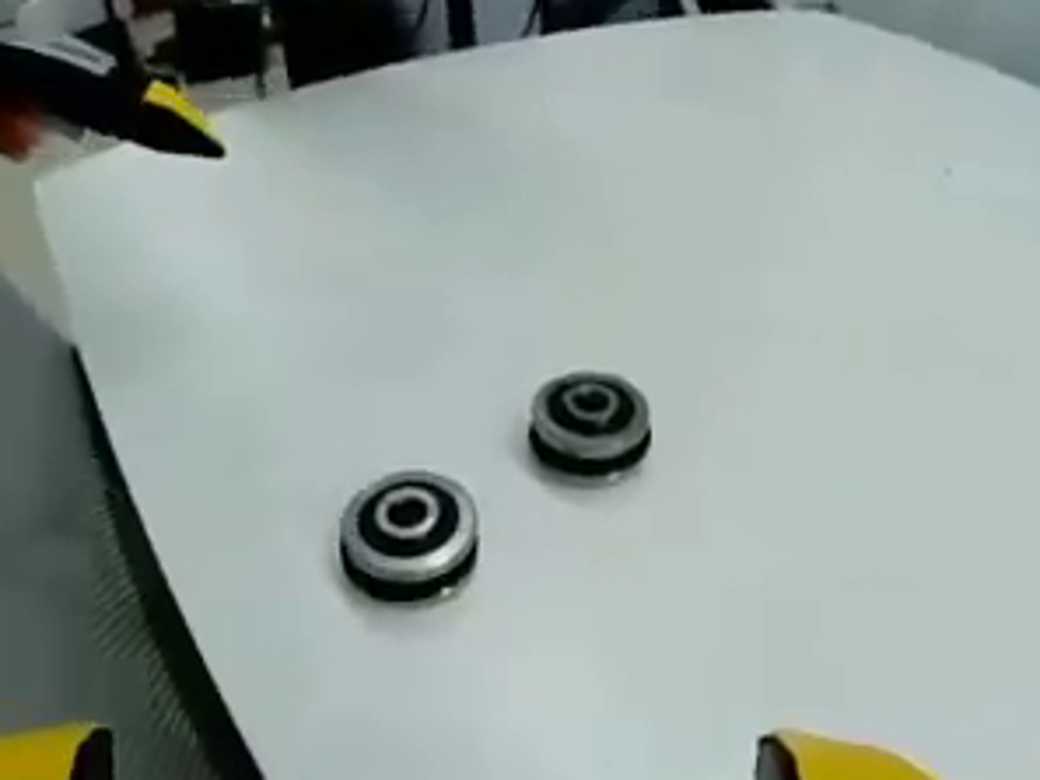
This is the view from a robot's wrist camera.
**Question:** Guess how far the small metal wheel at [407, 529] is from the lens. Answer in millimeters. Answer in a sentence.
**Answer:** The estimated depth of the small metal wheel at [407, 529] from the camera is 218 millimeters.

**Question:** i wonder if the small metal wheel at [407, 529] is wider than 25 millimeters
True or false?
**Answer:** true

